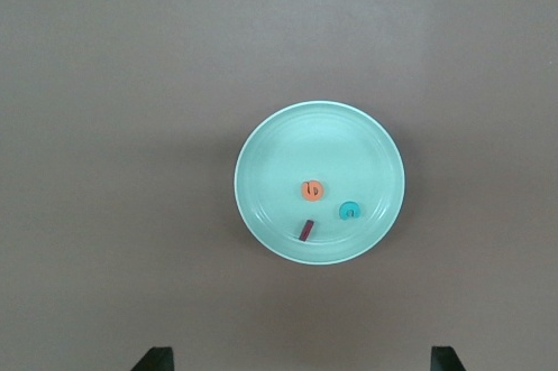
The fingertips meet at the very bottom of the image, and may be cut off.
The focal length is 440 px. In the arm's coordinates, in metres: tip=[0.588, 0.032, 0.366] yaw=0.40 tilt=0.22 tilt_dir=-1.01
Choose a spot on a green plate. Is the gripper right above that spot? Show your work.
Green plate: at (329, 142)
Where the gripper would land: (310, 150)
Error right in the picture: about 0.022 m
Error up in the picture: about 0.009 m
Picture right, in the arm's axes = (cos(yaw), sin(yaw)) = (cos(0.40), sin(0.40)) = (0.921, 0.389)
Picture up, in the arm's axes = (-sin(yaw), cos(yaw)) = (-0.389, 0.921)
Move = error right * picture right + error up * picture up = 0.022 * (0.921, 0.389) + 0.009 * (-0.389, 0.921) = (0.017, 0.017) m
New position = tip + move = (0.588, 0.032) + (0.017, 0.017) = (0.605, 0.049) m
Length of the move = sqrt(0.017^2 + 0.017^2) = 0.024 m
Lined up (within 0.02 m)? 0.024 >= 0.02, so no
